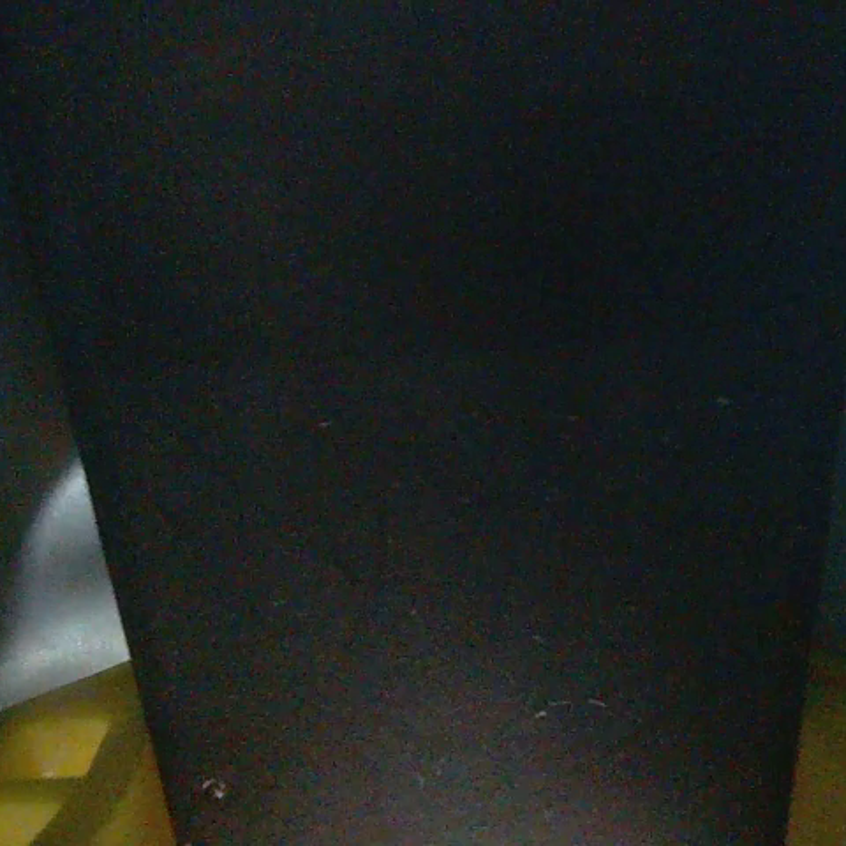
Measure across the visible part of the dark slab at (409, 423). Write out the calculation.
Physical span ≈ 6.8 cm
Edges: (74, 423), (836, 423)
Span in pixels = 836 − 74 = 762 px
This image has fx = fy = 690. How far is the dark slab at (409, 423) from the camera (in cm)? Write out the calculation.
Depth = focal length × physical span ÷ span in pixels = 690 × 6.8 ÷ 762 = 6.2 cm
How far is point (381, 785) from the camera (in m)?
0.07
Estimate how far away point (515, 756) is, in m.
0.07
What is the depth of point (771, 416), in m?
0.06
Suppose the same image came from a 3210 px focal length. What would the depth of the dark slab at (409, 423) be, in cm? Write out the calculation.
Depth = focal length × physical span ÷ span in pixels = 3210 × 6.8 ÷ 762 = 28.6 cm
